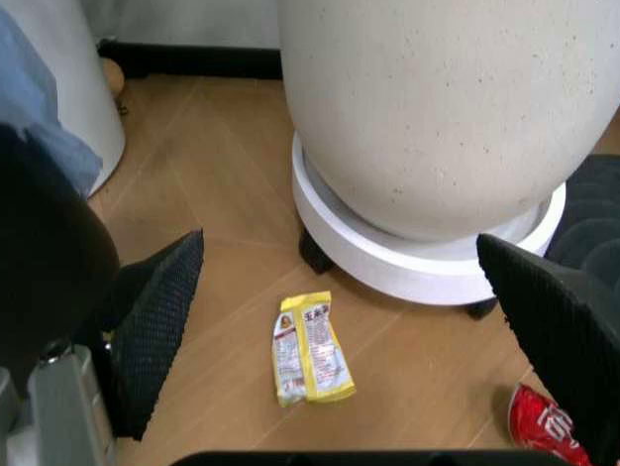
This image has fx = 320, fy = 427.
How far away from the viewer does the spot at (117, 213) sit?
67.7 centimeters
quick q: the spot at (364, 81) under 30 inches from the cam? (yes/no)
yes
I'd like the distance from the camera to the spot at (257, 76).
92.5 centimeters
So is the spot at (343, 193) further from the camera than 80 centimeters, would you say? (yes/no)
no
